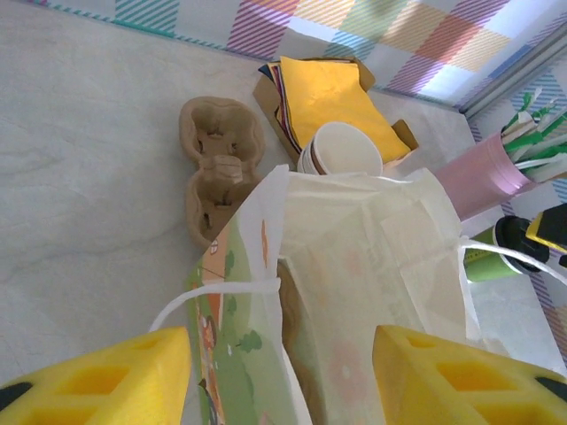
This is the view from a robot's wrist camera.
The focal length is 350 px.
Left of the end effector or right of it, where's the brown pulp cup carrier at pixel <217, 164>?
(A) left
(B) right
(A)
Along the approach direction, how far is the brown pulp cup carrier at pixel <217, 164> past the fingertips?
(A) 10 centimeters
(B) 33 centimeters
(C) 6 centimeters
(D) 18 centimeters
(B)
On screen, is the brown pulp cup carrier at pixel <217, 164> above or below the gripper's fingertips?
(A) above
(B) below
(A)
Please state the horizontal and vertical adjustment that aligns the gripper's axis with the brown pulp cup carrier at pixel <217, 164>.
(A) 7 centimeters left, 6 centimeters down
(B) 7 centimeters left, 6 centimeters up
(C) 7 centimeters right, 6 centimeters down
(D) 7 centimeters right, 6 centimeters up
(A)
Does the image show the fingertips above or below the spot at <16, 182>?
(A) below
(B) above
(A)
